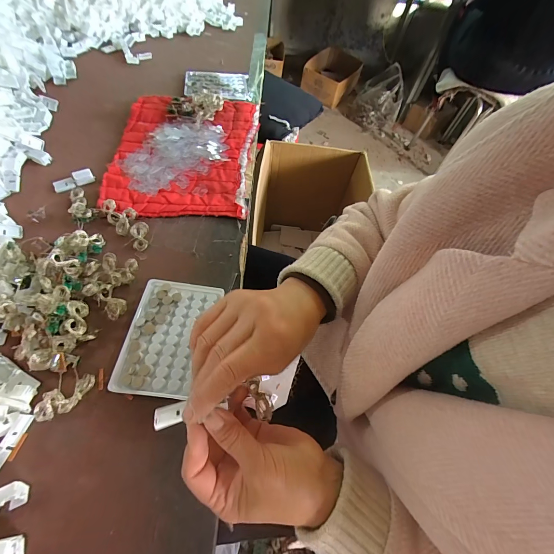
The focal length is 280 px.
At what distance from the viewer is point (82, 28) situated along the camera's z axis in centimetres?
63.7

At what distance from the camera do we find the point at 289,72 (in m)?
2.21

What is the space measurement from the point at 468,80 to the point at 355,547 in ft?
5.53

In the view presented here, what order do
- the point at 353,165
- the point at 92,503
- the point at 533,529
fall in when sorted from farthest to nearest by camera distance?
the point at 353,165 → the point at 92,503 → the point at 533,529

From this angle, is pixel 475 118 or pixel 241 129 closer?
pixel 241 129

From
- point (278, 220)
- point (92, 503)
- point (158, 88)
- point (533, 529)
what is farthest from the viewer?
point (278, 220)

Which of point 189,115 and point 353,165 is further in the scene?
point 353,165

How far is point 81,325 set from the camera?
314 mm

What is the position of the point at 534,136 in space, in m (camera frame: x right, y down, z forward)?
(0.162, -0.088, 0.173)

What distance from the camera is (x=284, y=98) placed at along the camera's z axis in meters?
1.02

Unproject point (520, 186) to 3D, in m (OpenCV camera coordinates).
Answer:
(0.162, -0.060, 0.184)

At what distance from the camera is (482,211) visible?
0.20 m

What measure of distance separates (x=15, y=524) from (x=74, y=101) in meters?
0.65

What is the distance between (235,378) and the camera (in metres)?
0.20

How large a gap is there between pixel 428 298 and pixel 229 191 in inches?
13.80

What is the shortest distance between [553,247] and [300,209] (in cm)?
102.7

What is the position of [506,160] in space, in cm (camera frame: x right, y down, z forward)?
(15.1, -7.7, 18.3)

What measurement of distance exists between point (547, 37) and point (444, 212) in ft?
4.87

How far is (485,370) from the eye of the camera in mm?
190

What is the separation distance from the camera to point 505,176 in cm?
18.4

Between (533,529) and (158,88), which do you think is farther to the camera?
(158,88)

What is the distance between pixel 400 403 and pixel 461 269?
124 millimetres

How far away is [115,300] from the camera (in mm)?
332
